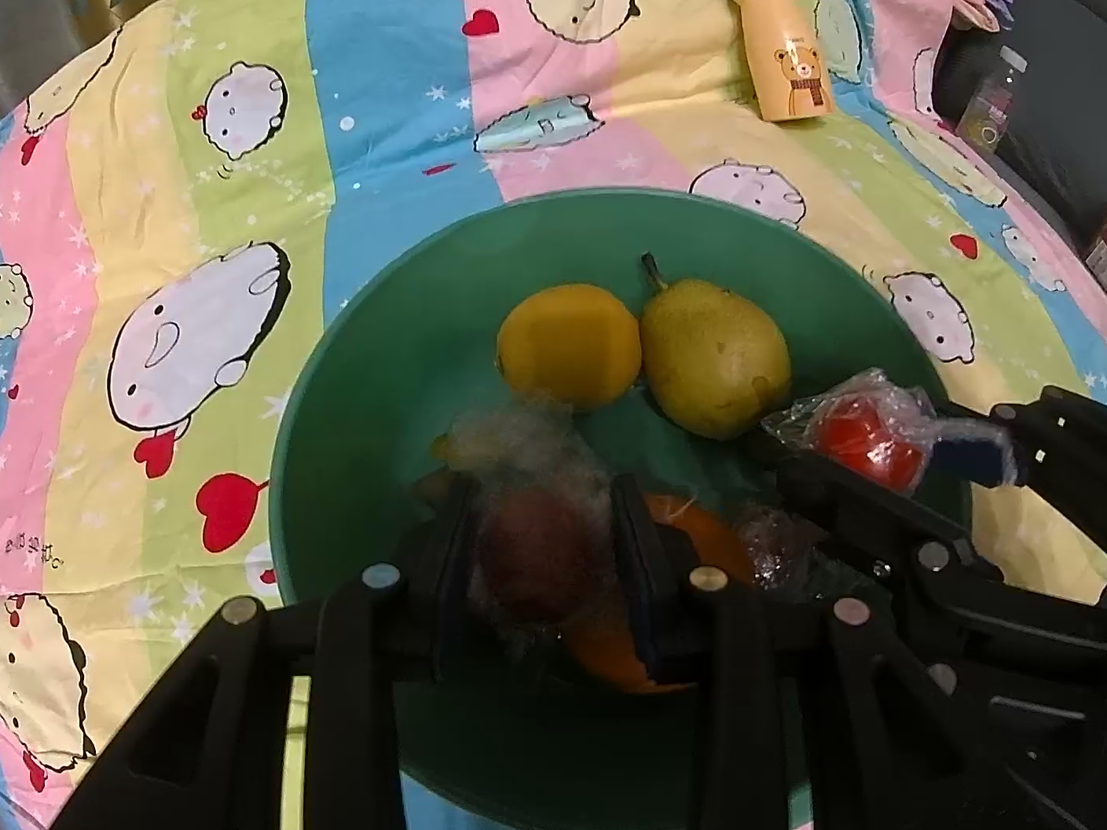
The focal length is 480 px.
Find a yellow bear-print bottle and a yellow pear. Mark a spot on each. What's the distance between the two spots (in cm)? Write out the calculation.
Yellow bear-print bottle: at (782, 52), depth ~ 29.6 cm
Yellow pear: at (716, 357), depth ~ 16.3 cm
Difference in the image plane ~ 28.1 cm
Depth difference = 29.6 - 16.3 = 13.3 cm
Total distance = sqrt(difference in the image plane**2 + depth difference**2) = sqrt(28.1**2 + 13.3**2) = 31.1 cm
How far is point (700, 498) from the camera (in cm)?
17.9
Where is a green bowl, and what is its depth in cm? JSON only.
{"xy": [397, 336], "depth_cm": 16.7}
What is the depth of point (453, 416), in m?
0.20
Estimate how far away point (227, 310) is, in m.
0.26
